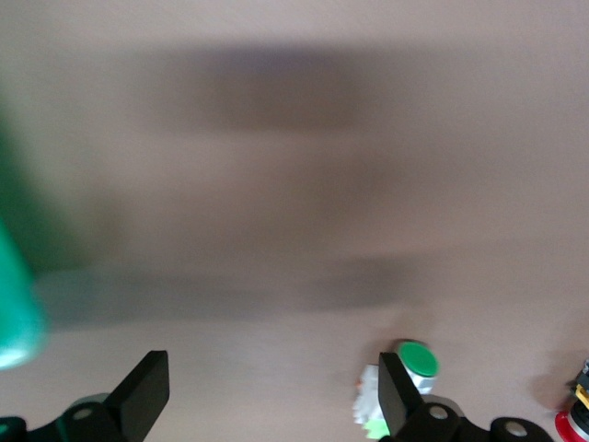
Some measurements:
fingertips—the green button located at (416, 354) distance? (in cm) A rough figure will do. Digits only.
10

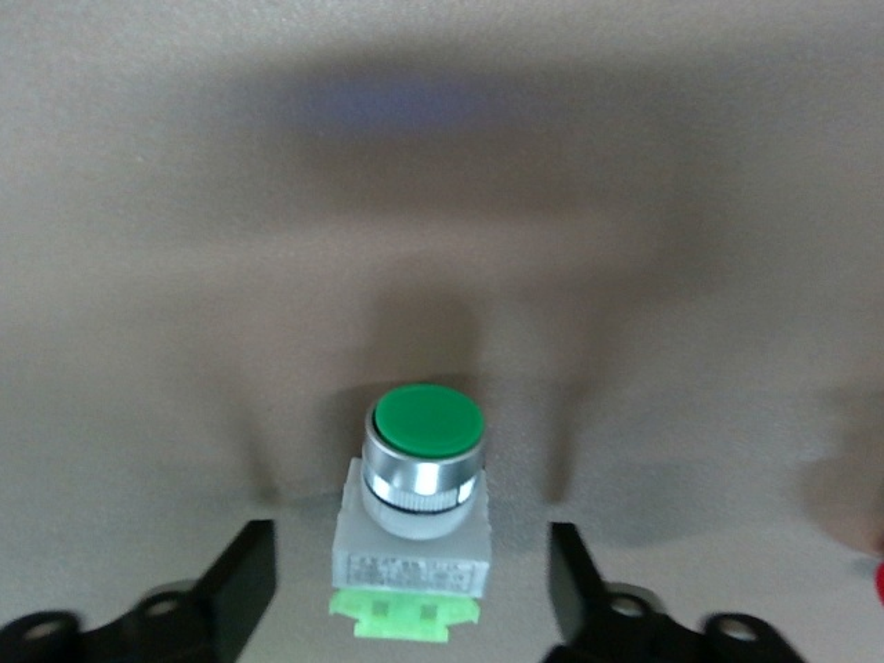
fingertips—the green button located at (424, 420) distance? (in cm) A rough figure will do. Digits only.
6

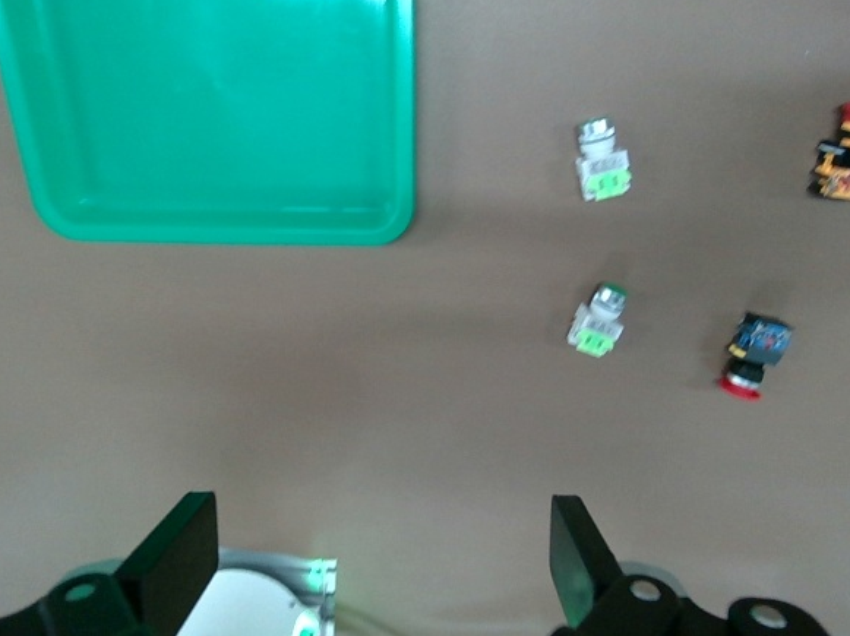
fingertips—the green tray located at (209, 88) distance? (in cm) A rough figure will do. Digits only.
43

